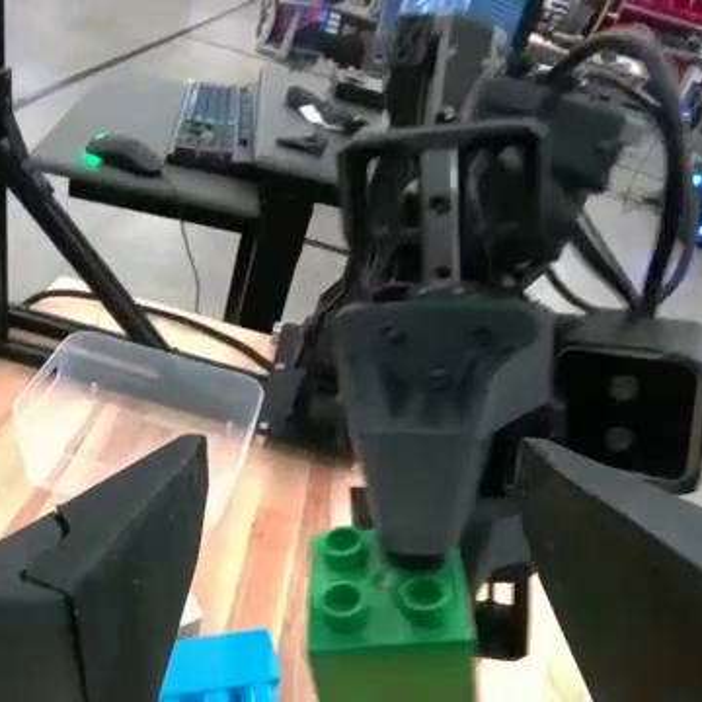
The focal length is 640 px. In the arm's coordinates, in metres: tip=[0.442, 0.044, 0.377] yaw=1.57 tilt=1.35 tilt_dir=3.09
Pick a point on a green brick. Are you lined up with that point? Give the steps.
Green brick: at (392, 640)
Where the gripper would land if lowered vertically: (313, 588)
Offset right in the picture ≈ 0.015 m
Offset up in the picture ≈ -0.010 m
Picture right, in the arm's axes = (cos(yaw), sin(yaw)) = (cos(1.57), sin(1.57)) = (0.001, 1.000)
Picture up, in the arm's axes = (-sin(yaw), cos(yaw)) = (-1.000, 0.001)
Move = offset right * picture right + offset up * picture up = 0.015 * (0.001, 1.000) + (-0.010) * (-1.000, 0.001) = (0.010, 0.015) m
New position = tip + move = (0.442, 0.044) + (0.010, 0.015) = (0.452, 0.059) m
Distance to move = sqrt(0.010^2 + 0.015^2) = 0.018 m
Lined up (within 0.02 m)? 0.018 < 0.02, so yes
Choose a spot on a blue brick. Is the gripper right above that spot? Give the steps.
Blue brick: at (223, 665)
Where the gripper would land if lowered vertically: (313, 588)
Offset right in the picture ≈ 0.020 m (measured parallel to the ground, though from here the point appears left of the landing spot)
Offset up in the picture ≈ 0.165 m (measured parallel to the ground, though from here the point appears below the landing spot)
Picture right, in the arm's axes = (cos(yaw), sin(yaw)) = (cos(1.57), sin(1.57)) = (0.001, 1.000)
Picture up, in the arm's axes = (-sin(yaw), cos(yaw)) = (-1.000, 0.001)
Move = offset right * picture right + offset up * picture up = 0.020 * (0.001, 1.000) + 0.165 * (-1.000, 0.001) = (-0.165, 0.020) m
New position = tip + move = (0.442, 0.044) + (-0.165, 0.020) = (0.277, 0.064) m
Distance to move = sqrt((-0.165)^2 + 0.020^2) = 0.166 m
Lined up (within 0.02 m)? 0.166 >= 0.02, so no
